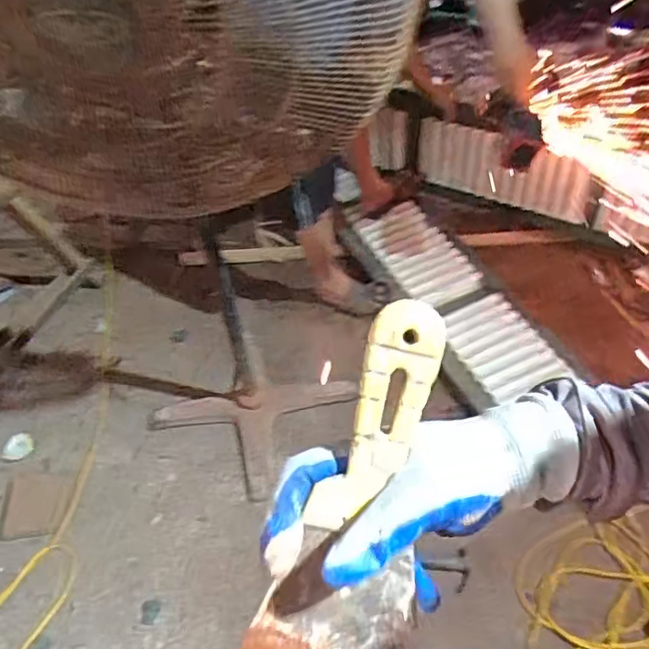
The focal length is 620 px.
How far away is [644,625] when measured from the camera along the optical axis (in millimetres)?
1225

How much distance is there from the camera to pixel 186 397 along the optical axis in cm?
167.3

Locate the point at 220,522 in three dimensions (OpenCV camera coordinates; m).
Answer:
(-0.246, 0.471, 1.447)

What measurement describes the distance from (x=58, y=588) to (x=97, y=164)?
3.106ft

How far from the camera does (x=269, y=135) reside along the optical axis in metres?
0.929

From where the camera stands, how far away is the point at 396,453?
1.033 ft

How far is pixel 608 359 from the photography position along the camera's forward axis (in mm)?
1797

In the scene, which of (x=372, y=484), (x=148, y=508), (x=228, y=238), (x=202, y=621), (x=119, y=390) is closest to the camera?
(x=372, y=484)

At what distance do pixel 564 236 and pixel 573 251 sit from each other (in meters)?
0.060

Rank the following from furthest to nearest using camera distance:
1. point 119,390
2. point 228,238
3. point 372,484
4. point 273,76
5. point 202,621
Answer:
point 228,238
point 119,390
point 202,621
point 273,76
point 372,484

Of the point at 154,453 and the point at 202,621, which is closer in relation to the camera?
the point at 202,621

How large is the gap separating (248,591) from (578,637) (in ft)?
2.276

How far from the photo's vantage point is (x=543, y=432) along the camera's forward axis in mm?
332

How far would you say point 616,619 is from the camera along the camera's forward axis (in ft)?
4.075

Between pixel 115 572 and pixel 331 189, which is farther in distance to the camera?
pixel 331 189

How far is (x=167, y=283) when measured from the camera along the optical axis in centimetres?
231.1

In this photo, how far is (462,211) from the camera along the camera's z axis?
208.3 cm

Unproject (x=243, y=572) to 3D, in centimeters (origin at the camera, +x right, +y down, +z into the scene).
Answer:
(-18.3, 55.8, 136.9)

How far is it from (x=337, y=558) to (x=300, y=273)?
163.3cm

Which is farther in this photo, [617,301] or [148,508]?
[617,301]

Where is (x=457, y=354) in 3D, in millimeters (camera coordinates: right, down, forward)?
(359, 83, 1676)

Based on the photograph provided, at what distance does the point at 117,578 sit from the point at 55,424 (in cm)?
47.5

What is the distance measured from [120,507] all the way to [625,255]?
61.24 inches
